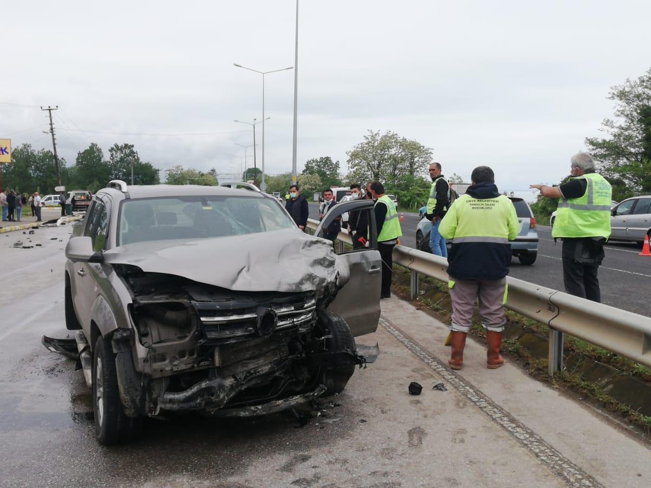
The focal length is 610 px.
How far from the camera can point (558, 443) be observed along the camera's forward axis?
4.11 meters

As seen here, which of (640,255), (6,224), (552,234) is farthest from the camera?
(6,224)

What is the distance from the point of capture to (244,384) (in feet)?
12.9

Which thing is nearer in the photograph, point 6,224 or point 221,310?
point 221,310

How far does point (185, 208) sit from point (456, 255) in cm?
255

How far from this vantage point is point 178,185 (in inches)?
234

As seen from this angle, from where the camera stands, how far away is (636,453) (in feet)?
13.0

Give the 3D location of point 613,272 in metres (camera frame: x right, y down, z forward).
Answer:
(5.75, 0.57, 12.33)

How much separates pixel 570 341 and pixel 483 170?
185 cm

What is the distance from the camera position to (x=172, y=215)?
16.9 ft

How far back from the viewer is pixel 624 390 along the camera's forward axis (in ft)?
16.0

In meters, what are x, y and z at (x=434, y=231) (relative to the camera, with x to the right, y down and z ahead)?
(1.99, -0.23, 11.18)

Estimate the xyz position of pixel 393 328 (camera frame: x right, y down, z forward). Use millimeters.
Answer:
(841, 1046, 7579)

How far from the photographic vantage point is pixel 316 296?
4.20m

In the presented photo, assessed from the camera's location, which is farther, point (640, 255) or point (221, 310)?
point (640, 255)

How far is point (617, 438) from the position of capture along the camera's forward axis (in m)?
4.20

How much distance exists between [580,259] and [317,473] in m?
4.05

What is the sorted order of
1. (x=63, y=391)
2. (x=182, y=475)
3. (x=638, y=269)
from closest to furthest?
(x=182, y=475) < (x=63, y=391) < (x=638, y=269)

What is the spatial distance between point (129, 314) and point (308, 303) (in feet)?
3.81

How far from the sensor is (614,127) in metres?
53.4

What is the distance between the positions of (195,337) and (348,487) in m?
1.28

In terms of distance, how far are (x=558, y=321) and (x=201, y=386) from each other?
3.25 m

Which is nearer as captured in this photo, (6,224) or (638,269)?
(638,269)
